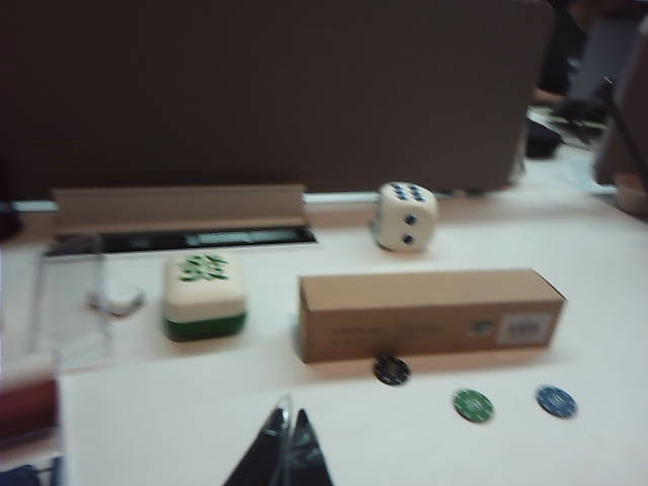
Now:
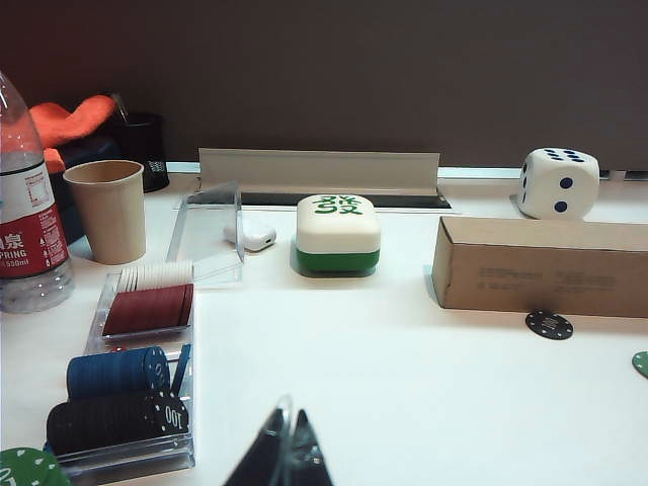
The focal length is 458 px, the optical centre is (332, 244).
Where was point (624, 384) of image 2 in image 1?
[443, 422]
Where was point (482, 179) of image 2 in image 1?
[345, 203]
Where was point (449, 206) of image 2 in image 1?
[313, 238]
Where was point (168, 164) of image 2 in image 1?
[17, 203]
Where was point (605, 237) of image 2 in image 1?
[432, 290]
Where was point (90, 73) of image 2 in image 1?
out of view
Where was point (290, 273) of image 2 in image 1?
[159, 340]
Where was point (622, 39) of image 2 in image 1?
[456, 83]
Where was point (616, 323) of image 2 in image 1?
[442, 359]
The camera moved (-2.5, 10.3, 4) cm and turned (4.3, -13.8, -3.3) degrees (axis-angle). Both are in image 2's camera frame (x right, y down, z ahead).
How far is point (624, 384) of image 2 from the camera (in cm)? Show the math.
In image 1: (443, 422)
Lens distortion: small
Corrected for the turn = (443, 422) rotated by (-4.3, 13.8, 3.3) degrees = (563, 493)
Parallax in y = 493 - 384 = 109 px
Pixels from centre = 493 - 244 = 249 px
Depth = (focal length * move down - pixels from centre * move ahead) / parallax = (458 * 10.3 - 249 * 4) / 109 = (4717.4 - 996) / 109 = 3721.4 / 109 = 34.1 cm
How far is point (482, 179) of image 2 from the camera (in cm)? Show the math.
In image 1: (345, 203)
Lens distortion: small
Corrected for the turn = (345, 203) rotated by (-4.3, 13.8, 3.3) degrees = (460, 241)
Parallax in y = 241 - 179 = 62 px
Pixels from centre = 241 - 244 = -3 px
Depth = (focal length * move down - pixels from centre * move ahead) / parallax = (458 * 10.3 - (-3) * 4) / 62 = (4717.4 - (-12)) / 62 = 4729.4 / 62 = 76.3 cm
